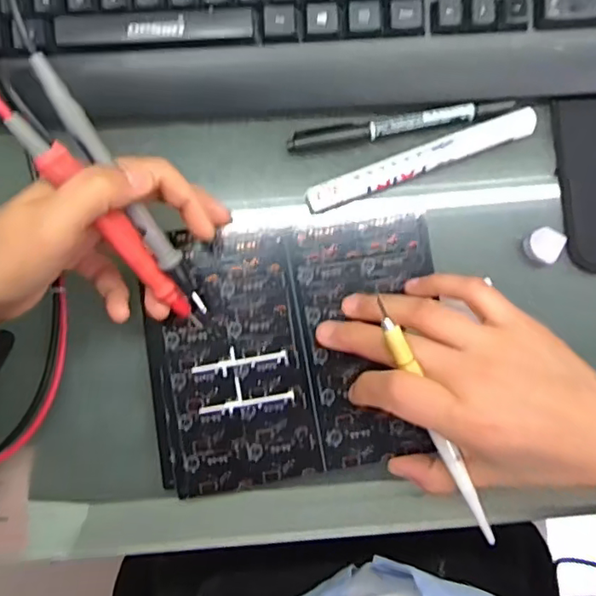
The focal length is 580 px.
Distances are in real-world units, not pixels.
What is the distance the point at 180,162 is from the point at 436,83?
0.530ft

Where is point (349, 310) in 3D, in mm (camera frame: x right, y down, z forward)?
(30, 7, 333)

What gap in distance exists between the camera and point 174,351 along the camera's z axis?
1.106 feet

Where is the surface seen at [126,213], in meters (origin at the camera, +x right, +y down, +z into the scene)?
(-0.084, -0.041, 0.282)

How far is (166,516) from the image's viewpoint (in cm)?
35.8

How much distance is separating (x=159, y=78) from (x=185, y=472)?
0.228m

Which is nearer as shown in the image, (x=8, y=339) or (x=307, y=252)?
(x=8, y=339)

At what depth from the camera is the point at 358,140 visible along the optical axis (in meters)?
0.353

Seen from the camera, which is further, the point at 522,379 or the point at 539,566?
the point at 539,566

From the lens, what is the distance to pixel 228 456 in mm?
335

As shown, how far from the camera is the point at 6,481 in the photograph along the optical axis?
0.347 meters

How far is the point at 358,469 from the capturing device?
33.8cm

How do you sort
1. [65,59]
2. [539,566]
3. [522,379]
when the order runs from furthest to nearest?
[539,566] → [65,59] → [522,379]

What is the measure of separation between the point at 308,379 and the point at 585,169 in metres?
0.214

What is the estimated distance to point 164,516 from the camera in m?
0.357

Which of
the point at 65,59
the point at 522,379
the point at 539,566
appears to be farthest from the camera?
the point at 539,566

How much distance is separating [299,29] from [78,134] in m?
0.143

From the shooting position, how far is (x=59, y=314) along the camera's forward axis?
341mm

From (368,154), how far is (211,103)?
10.0cm

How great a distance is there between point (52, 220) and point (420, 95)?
22.5 centimetres

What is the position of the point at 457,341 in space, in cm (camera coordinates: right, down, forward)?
(8.2, 2.2, 29.5)

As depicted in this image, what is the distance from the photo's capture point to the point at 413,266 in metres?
0.343

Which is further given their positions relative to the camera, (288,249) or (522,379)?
(288,249)
